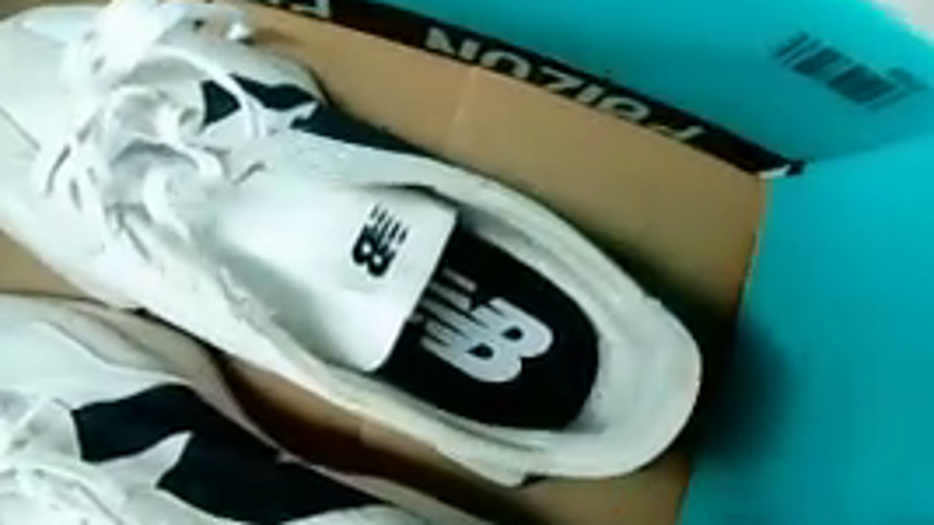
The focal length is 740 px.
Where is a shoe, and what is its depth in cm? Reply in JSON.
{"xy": [152, 155], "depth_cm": 19.4}
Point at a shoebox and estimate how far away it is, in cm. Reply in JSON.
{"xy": [533, 15], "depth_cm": 22.5}
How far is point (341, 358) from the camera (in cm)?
19.8
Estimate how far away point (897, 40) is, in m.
0.16
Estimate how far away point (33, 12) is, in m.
0.21
